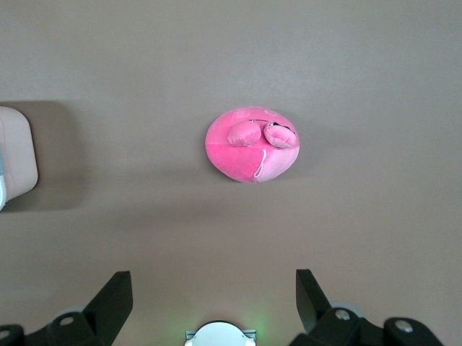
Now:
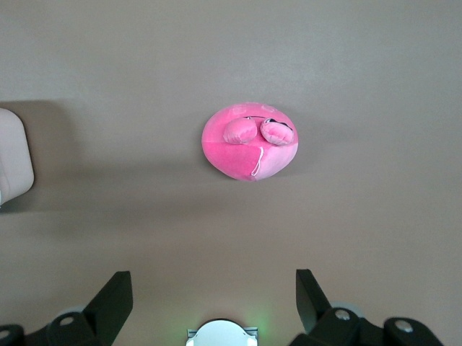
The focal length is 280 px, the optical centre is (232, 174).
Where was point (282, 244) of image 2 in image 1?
[282, 246]
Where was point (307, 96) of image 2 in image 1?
[308, 101]
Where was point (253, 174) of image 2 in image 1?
[256, 176]
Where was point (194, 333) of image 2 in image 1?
[193, 335]
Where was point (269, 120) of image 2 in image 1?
[272, 124]
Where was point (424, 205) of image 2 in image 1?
[421, 209]
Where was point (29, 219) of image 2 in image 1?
[32, 218]
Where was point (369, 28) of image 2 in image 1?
[369, 37]
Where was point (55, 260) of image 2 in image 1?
[55, 260]
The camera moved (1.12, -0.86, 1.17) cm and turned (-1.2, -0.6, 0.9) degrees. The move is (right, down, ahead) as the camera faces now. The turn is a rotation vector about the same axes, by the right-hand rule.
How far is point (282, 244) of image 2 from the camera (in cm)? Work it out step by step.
Same point in image 1: (282, 246)
Lens distortion: small
Without the rotation = (282, 246) rotated by (1.2, 0.6, -0.9) degrees = (286, 239)
Shift in y = 239 - 244 = -5 px, too small to triangulate
Depth by eye ≈ 67.9 cm
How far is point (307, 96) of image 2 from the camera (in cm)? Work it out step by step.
Same point in image 1: (308, 101)
Lens distortion: small
Without the rotation = (308, 101) rotated by (1.2, 0.6, -0.9) degrees = (310, 93)
Shift in x = 310 - 307 = 3 px, too small to triangulate
Depth by eye ≈ 60.3 cm
